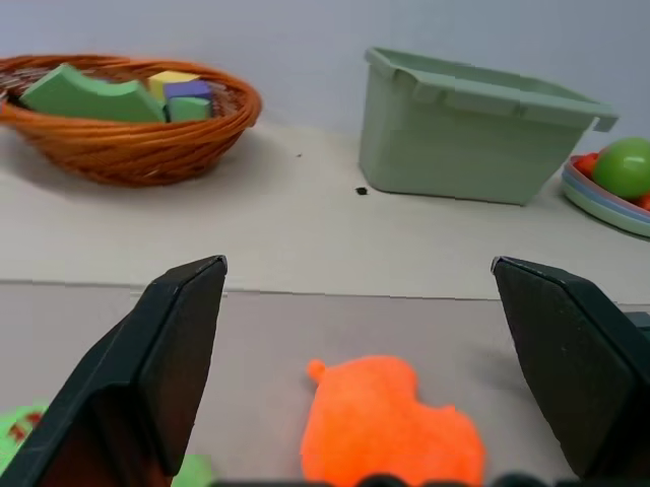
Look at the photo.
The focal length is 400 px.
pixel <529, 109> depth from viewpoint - 405 millimetres
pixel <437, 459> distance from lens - 171 millimetres
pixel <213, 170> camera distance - 438 millimetres
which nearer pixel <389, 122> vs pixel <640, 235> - Pixel <389, 122>
